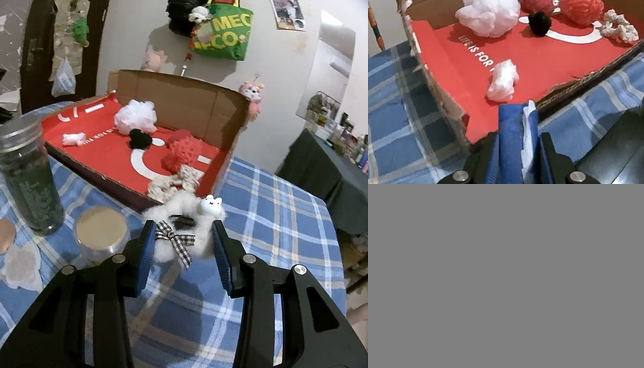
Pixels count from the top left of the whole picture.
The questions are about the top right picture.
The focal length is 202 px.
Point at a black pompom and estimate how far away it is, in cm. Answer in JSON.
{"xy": [539, 22], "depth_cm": 28.7}
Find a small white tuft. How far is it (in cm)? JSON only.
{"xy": [503, 80], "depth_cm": 20.3}
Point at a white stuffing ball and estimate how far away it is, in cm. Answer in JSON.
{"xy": [490, 11], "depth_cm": 26.7}
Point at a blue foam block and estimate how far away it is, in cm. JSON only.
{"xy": [513, 155], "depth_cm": 11.1}
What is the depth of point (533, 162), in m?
0.108
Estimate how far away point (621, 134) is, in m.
0.114
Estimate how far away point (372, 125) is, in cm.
19.0
